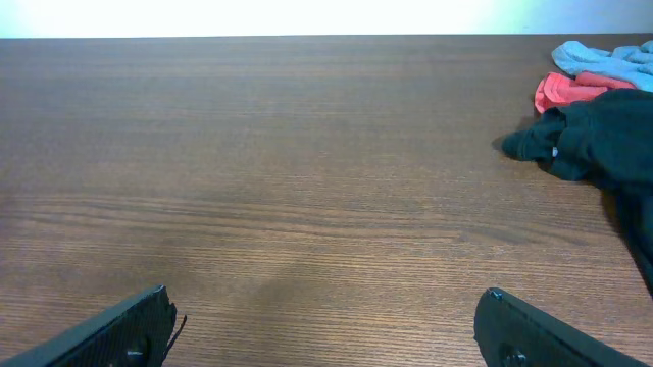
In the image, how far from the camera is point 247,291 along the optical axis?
0.793 ft

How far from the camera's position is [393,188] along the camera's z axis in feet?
1.017

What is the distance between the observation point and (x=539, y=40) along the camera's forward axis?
20.83 inches

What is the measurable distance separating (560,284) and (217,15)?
592mm

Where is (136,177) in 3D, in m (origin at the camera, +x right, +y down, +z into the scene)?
(-0.188, -0.005, 0.331)

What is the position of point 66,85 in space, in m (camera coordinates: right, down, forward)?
(-0.370, -0.141, 0.472)

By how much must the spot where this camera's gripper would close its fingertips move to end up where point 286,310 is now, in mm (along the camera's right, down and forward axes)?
(-26, 54, 136)

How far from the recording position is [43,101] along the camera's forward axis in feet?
1.449

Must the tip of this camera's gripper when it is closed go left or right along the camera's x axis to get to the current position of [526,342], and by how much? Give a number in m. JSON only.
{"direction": "right", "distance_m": 0.045}

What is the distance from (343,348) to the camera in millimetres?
212

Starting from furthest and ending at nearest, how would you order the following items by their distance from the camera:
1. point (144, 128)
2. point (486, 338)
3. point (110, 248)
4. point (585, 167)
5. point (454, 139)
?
point (144, 128), point (454, 139), point (585, 167), point (110, 248), point (486, 338)

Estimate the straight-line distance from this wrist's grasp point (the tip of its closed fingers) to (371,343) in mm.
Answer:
141

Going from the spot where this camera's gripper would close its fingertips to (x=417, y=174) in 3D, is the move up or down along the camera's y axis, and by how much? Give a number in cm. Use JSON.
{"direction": "up", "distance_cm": 4.2}

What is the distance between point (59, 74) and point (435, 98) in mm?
549

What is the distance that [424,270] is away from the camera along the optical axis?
249 mm

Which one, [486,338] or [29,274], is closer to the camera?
[486,338]

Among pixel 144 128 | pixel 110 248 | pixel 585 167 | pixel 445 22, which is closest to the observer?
pixel 110 248

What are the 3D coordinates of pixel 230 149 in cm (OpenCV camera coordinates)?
(-10.1, -3.6, 35.8)

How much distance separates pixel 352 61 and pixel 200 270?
1.219ft

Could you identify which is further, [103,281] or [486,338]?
[103,281]

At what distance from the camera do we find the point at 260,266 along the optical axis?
10.08 inches

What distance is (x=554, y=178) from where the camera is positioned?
1.025 feet

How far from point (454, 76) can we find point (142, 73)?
0.450 meters

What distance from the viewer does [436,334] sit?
216 mm

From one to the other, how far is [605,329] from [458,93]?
0.974 ft

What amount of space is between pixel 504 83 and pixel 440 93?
0.094m

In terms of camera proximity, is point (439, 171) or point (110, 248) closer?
point (110, 248)
